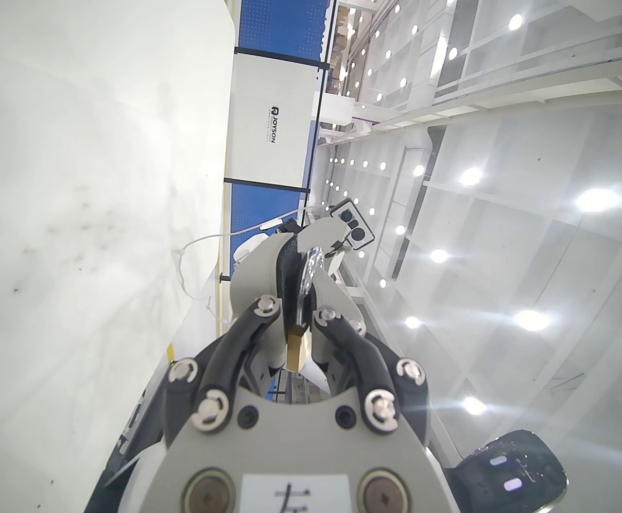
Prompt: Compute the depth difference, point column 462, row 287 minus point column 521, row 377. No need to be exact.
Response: 1.4 m.

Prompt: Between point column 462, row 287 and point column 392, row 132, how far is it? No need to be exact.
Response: 5.5 m.

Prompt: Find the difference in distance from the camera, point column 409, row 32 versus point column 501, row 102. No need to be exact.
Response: 1.2 m.

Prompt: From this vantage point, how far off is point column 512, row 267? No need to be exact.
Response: 5.3 m.

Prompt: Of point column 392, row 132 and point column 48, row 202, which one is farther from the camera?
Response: Point column 392, row 132.

